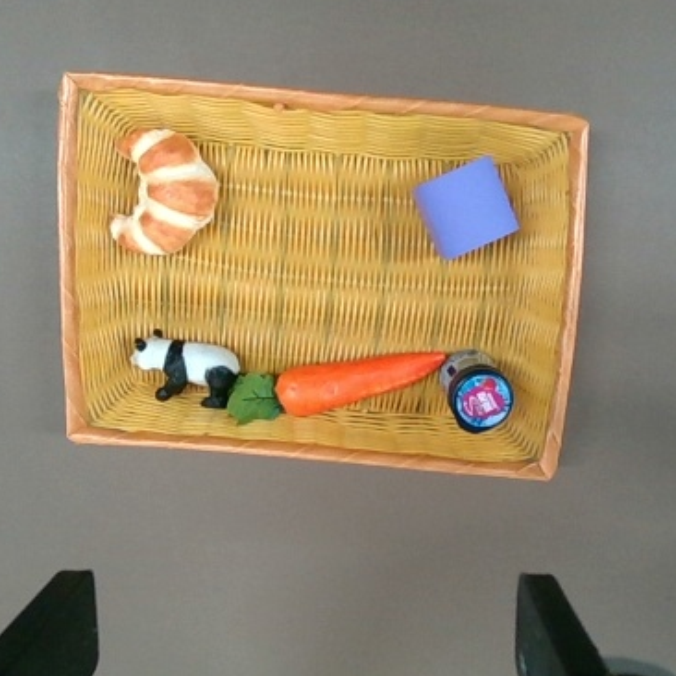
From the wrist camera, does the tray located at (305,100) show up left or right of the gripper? Going by the photo, left.
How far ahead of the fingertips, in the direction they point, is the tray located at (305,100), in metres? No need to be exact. 0.39 metres.
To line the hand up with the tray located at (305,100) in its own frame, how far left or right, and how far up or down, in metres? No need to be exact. It's 0.02 metres to the left and 0.21 metres up.
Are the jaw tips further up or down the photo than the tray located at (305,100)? The jaw tips are further down in the photo.
